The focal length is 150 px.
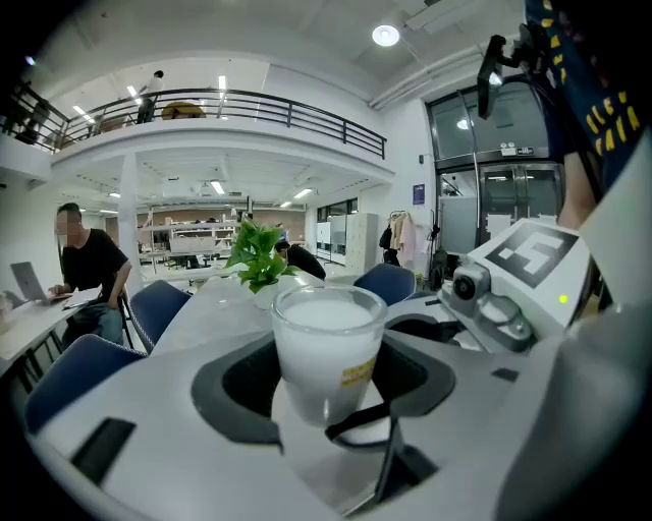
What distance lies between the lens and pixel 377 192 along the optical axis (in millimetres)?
4135

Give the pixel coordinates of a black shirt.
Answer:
(97, 276)

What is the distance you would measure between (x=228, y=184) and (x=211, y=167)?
81.1cm

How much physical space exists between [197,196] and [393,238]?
3715 millimetres

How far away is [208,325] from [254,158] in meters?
3.51

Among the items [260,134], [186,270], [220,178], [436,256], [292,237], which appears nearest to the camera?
[260,134]

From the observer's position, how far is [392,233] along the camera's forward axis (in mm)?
3208

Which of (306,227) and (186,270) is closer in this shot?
(186,270)

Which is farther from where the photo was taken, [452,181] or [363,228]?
[363,228]

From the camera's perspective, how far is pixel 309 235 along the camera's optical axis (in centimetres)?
622.6

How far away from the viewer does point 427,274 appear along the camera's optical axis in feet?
9.79

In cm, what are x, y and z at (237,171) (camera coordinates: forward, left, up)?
(326.2, 222.6, 214.8)

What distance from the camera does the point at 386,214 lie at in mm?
3938

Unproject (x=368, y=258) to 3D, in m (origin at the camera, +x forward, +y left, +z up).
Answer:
(4.265, -1.184, -0.066)

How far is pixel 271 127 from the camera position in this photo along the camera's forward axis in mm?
2017

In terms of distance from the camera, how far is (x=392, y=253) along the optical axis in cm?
337.9

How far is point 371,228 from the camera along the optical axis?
13.622 feet

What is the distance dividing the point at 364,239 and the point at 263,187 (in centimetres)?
360.7
